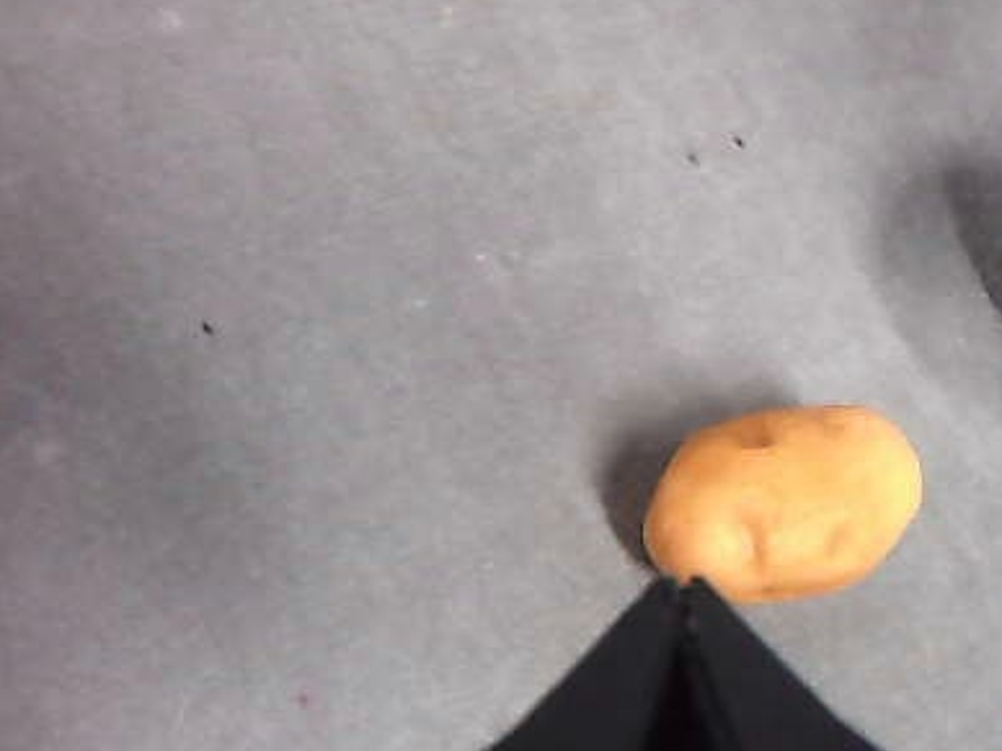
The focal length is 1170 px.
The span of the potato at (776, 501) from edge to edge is 58 mm.
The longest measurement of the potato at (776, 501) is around 87 mm.
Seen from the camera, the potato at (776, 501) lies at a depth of 349 mm.
